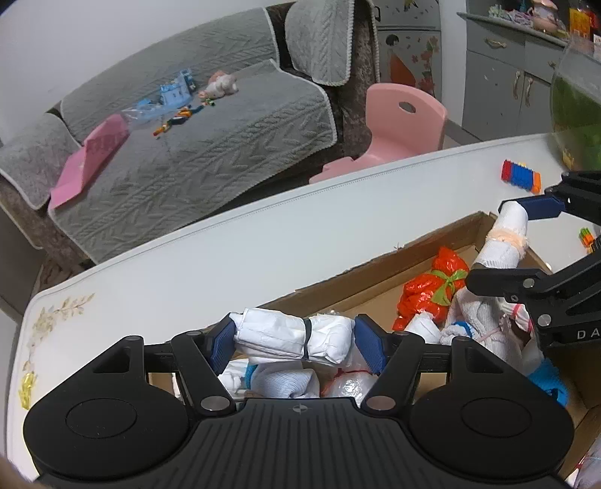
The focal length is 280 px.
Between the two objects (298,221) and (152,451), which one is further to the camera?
(298,221)

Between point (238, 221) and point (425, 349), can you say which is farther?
point (238, 221)

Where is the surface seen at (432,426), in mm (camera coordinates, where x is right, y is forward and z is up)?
(29, 48, -37)

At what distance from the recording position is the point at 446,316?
0.183m

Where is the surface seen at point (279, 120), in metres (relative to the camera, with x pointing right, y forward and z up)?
(-0.068, 0.850, 0.443)

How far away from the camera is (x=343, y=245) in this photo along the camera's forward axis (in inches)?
11.33

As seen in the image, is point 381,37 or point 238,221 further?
point 381,37

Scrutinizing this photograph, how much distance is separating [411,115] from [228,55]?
0.968 meters

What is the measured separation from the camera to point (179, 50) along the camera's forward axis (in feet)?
3.198

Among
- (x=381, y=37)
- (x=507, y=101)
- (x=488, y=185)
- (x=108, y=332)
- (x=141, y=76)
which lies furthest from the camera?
(x=141, y=76)

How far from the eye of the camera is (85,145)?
2.241 ft

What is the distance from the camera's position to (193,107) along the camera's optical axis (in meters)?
0.947

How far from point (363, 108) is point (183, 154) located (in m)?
0.641

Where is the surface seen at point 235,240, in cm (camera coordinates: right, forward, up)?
(-7.5, 32.3, 1.8)

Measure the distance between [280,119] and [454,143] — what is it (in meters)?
0.930

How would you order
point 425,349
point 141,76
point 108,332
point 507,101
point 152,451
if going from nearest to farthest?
point 152,451 → point 425,349 → point 108,332 → point 507,101 → point 141,76

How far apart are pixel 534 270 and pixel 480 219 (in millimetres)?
131

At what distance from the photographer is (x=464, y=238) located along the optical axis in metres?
0.233

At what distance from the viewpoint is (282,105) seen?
83.2 cm

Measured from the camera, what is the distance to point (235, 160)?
2.971 feet

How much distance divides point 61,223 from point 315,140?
1039 millimetres

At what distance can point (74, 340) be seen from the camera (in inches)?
10.43

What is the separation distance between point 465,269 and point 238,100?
0.979m
